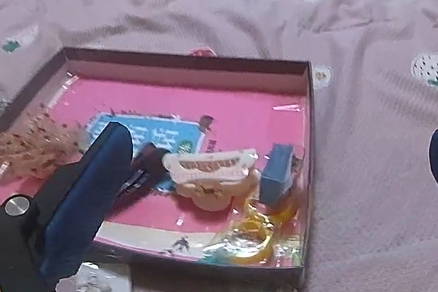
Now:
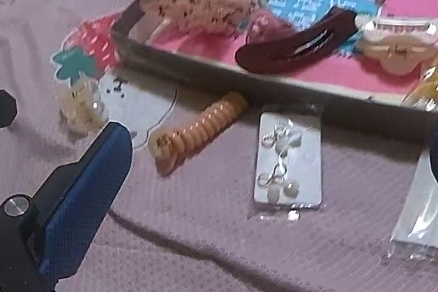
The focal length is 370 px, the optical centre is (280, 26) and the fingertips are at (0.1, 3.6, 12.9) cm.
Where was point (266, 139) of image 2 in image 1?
[81, 287]
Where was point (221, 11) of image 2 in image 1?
[45, 156]
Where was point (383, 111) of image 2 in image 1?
[176, 263]
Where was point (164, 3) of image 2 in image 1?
[0, 148]
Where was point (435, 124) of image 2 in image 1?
[233, 275]
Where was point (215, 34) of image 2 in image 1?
[44, 177]
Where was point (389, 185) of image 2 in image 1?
out of view
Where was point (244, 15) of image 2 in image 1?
[69, 157]
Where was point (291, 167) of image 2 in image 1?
out of view
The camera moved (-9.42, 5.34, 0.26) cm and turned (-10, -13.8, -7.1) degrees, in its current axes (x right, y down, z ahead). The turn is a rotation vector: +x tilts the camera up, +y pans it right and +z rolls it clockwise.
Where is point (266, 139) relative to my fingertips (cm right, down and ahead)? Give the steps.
In image 1: (81, 287)
Lens distortion: too large to triangulate
Depth ≈ 22.8 cm
Right of the camera ≈ -0.9 cm
Down from the camera ≈ 7.2 cm
Offset = (right, down, depth) − fingertips = (-0.9, 7.2, 22.8) − (0.1, 3.6, 12.9) = (-1.0, 3.6, 9.9) cm
Between the fingers? no
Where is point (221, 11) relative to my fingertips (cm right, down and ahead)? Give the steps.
In image 1: (45, 156)
Lens distortion: too large to triangulate
Depth ≈ 31.1 cm
Right of the camera ≈ -5.1 cm
Down from the camera ≈ -1.2 cm
Offset = (right, down, depth) − fingertips = (-5.1, -1.2, 31.1) − (0.1, 3.6, 12.9) = (-5.2, -4.8, 18.2) cm
Between the fingers? no
